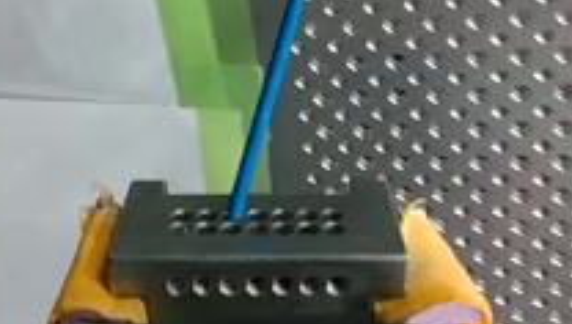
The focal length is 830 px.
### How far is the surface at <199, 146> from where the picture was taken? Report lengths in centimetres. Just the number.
47.6

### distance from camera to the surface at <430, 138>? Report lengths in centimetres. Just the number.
44.1

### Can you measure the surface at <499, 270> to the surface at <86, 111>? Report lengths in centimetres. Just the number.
25.4

